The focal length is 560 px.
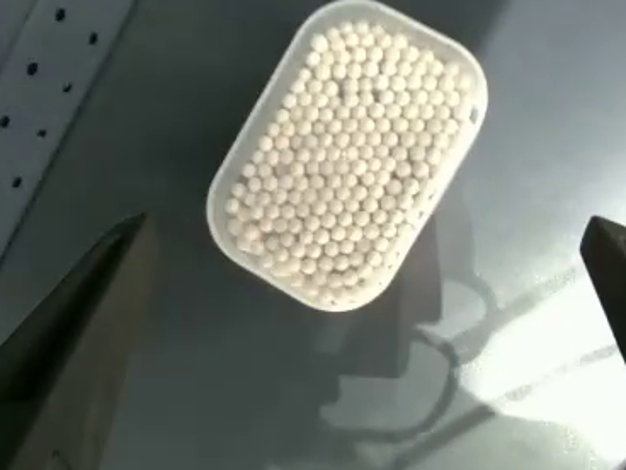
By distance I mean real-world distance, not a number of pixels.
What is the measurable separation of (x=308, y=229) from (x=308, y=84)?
0.046 metres

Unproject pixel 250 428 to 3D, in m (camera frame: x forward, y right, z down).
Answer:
(0.259, -0.028, 0.089)

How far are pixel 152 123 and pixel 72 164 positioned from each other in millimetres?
45

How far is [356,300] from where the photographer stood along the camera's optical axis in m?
0.180

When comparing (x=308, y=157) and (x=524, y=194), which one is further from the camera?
(x=524, y=194)

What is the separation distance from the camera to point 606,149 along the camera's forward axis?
9.16 inches

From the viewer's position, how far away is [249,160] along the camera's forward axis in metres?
0.185

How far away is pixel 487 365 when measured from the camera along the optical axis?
0.235m

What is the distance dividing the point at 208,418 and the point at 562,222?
181mm

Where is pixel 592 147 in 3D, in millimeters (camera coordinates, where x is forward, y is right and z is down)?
(234, 117, -36)

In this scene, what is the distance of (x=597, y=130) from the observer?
235mm

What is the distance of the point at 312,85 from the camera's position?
0.600 ft

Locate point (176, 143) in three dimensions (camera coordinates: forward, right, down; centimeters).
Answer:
(27.9, -6.6, -4.4)

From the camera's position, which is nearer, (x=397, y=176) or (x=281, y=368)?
(x=397, y=176)

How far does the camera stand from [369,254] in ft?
0.591

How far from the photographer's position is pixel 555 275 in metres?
0.233

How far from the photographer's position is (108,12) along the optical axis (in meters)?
0.292

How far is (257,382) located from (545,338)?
12.8 centimetres

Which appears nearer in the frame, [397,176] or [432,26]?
[397,176]

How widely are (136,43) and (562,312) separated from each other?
0.240 meters

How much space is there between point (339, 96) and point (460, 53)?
0.040m
